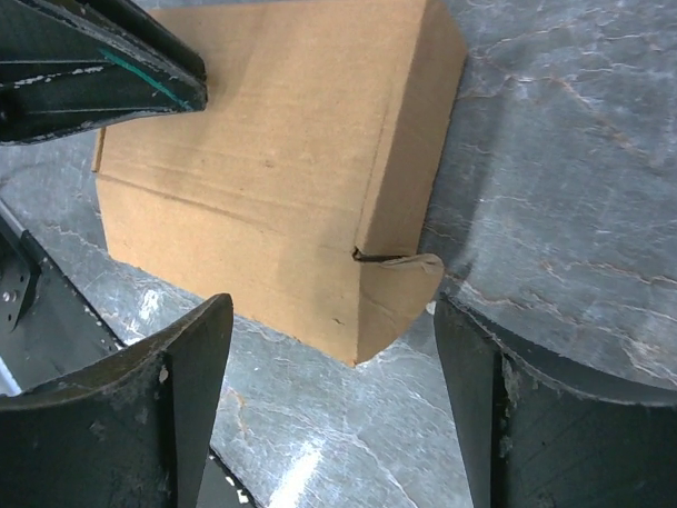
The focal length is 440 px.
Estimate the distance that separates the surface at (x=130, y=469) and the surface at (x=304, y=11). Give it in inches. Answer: 6.4 inches
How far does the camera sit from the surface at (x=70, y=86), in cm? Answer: 16.4 centimetres
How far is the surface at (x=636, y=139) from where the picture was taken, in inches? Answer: 6.1 inches
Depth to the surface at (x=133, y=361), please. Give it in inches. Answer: 3.5 inches
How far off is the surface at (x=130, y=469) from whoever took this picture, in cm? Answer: 7.6 centimetres
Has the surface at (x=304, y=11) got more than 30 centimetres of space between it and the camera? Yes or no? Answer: no
